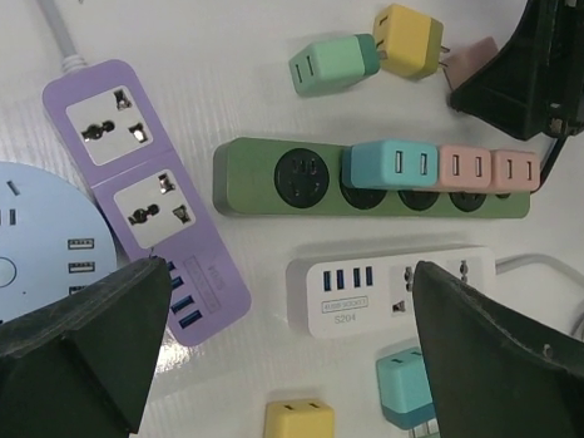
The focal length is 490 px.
1. To push the purple power strip seen at (128, 161) away from the teal plug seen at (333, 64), should I put my hand on the left or right side of the purple power strip seen at (128, 161), as seen from the camera?
right
2. For a person standing opposite the camera and facing it, which side of the purple power strip seen at (128, 161) is the teal plug on from their point of view, right or left?
left
